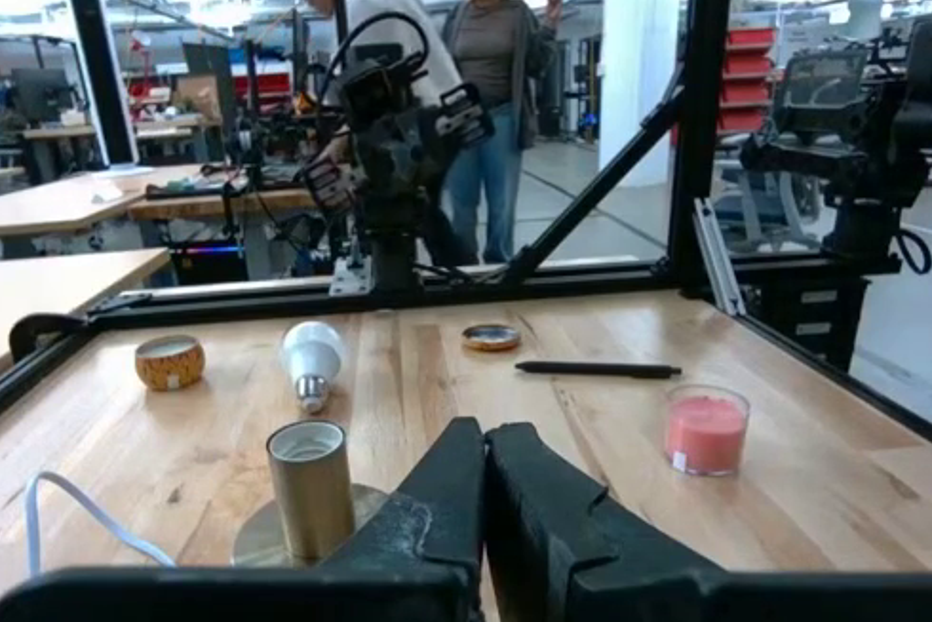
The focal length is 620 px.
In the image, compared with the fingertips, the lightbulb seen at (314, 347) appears higher.
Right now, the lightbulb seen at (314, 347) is 43cm from the gripper tips.
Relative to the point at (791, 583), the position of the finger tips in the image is higher.
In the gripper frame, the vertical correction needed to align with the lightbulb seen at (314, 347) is 13cm down.
